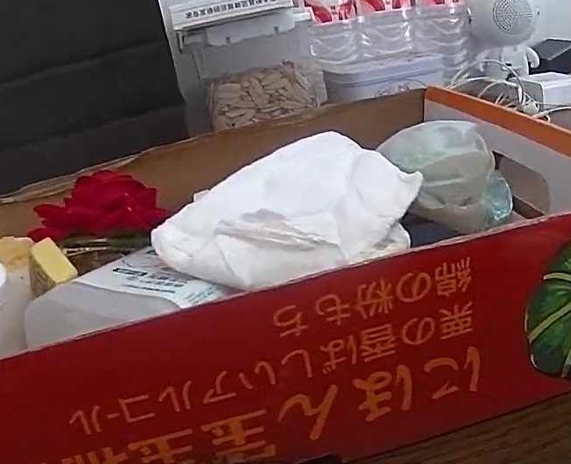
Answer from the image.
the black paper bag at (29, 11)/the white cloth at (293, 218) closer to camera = white cloth
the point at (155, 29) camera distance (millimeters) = 556
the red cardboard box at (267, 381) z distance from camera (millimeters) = 183
